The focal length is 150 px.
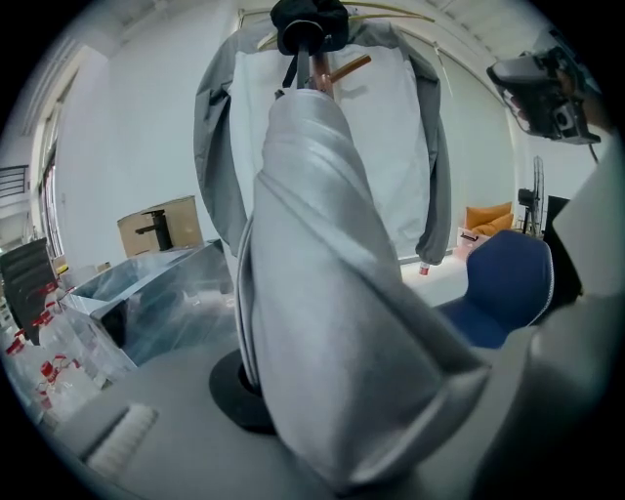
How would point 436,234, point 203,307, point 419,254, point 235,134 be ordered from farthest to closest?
point 203,307 > point 419,254 > point 436,234 > point 235,134

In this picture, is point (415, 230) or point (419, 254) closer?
point (415, 230)

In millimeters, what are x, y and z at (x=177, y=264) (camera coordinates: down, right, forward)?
(40, -353, 303)

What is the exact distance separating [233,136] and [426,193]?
0.394m

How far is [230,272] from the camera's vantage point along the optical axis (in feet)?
2.062

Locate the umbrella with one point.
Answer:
(333,293)

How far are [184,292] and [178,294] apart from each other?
0.085ft

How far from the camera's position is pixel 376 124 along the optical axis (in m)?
0.216

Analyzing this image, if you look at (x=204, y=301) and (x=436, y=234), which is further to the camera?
(x=204, y=301)

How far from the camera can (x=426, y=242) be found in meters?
0.305

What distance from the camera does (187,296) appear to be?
1.056ft

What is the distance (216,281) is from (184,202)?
371 mm

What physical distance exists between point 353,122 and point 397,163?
0.374 feet

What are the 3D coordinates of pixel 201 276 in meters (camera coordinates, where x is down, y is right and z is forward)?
(0.092, -0.363, 0.410)

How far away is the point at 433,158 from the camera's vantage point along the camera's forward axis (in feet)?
0.749

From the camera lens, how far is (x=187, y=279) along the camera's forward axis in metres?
0.337

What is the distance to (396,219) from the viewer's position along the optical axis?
0.262 metres

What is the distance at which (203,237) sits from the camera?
0.552 meters
